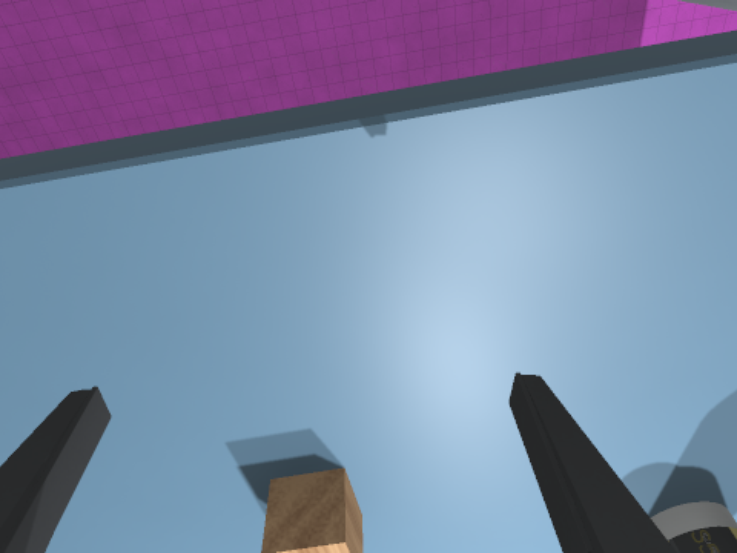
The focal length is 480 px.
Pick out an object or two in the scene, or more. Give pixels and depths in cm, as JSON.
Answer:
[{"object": "block", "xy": [312, 515], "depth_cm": 23.4}]

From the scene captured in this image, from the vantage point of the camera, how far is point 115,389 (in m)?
0.209

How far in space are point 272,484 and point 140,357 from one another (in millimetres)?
102

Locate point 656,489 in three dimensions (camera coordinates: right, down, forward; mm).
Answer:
(168, 124, 279)

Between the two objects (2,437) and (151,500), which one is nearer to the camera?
(2,437)

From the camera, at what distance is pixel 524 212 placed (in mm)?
169

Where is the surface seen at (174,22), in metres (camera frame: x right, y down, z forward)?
(-0.309, -0.404, 0.763)

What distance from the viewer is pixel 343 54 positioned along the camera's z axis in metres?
0.803

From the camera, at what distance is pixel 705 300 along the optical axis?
19.7 cm

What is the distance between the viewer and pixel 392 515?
281mm

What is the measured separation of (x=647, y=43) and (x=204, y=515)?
949 mm

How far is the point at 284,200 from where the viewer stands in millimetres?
162

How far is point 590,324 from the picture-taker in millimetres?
202

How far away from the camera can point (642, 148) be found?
0.157 m

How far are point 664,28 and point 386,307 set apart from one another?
0.894 meters

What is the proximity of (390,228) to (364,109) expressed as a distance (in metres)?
0.041
